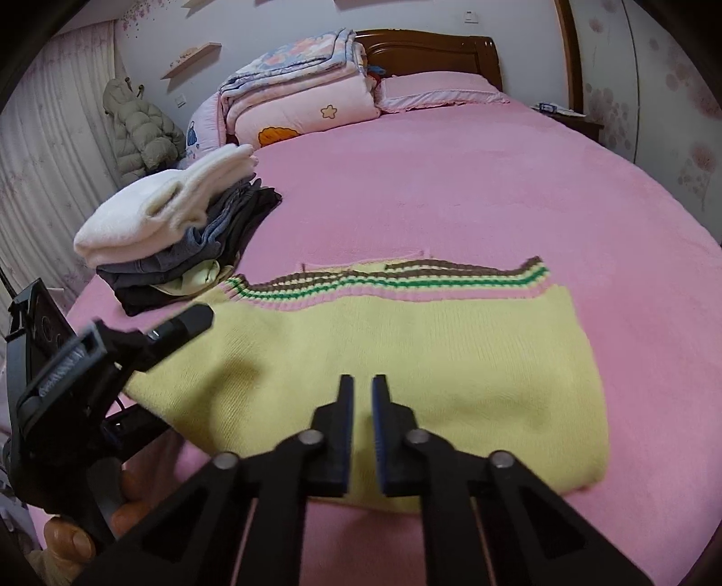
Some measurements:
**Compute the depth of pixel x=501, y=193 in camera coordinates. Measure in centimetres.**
32.6 cm

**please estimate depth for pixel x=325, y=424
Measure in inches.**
3.4 in

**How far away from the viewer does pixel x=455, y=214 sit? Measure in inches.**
12.0 in

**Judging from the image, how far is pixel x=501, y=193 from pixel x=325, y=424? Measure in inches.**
14.8 in

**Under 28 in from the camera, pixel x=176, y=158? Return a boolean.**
false

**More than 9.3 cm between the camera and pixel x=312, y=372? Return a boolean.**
true

